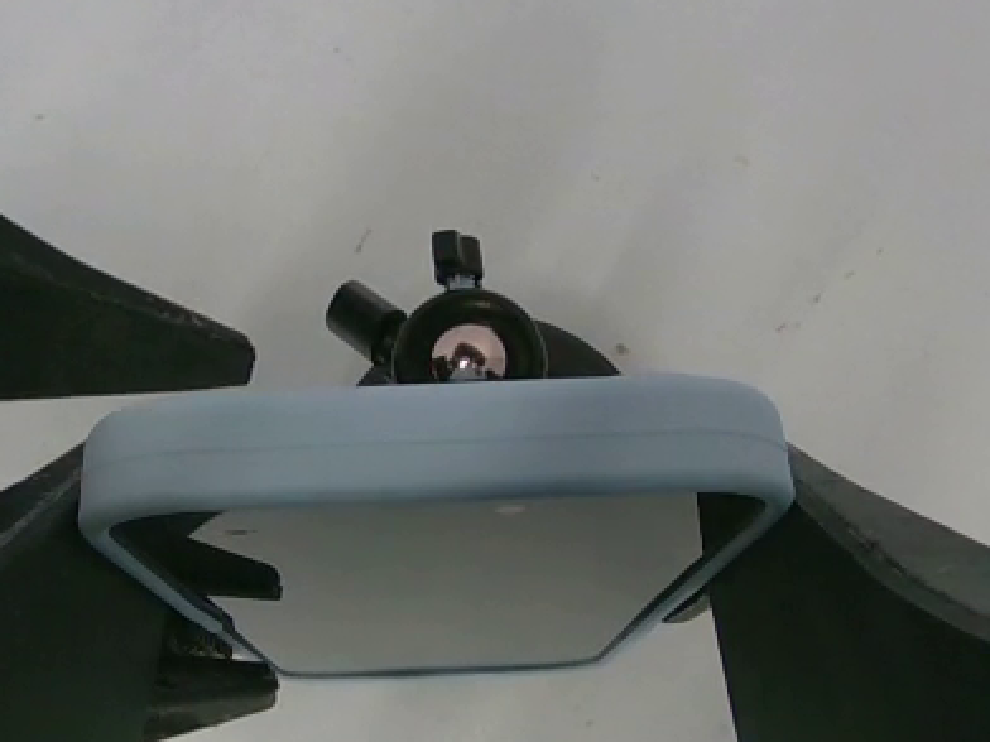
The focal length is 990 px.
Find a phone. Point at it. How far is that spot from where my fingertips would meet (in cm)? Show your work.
Where the fingertips would meet: at (437, 428), depth ~ 14.9 cm
Phone: at (443, 526), depth ~ 10.3 cm
Ahead = object depth - fingertip depth = 10.3 - 14.9 = -4.6 cm
Right of the fingertips ~ 0.1 cm
Down from the fingertips ~ 0.5 cm
Straight-line distance = sqrt(ahead**2 + right**2 + down**2) = sqrt((-4.6)**2 + 0.1**2 + 0.5**2) = 4.6 cm
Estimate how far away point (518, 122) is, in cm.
38.4
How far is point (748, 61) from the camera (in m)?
0.38
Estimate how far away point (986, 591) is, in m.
0.08
